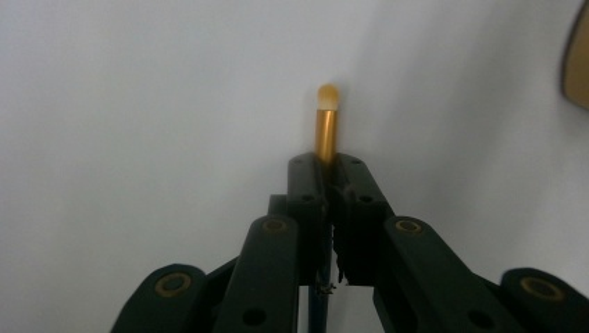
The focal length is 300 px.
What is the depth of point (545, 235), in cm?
12.3
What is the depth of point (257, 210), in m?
0.12
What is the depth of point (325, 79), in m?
0.11
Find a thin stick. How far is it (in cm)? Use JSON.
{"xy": [327, 128], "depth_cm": 10.5}
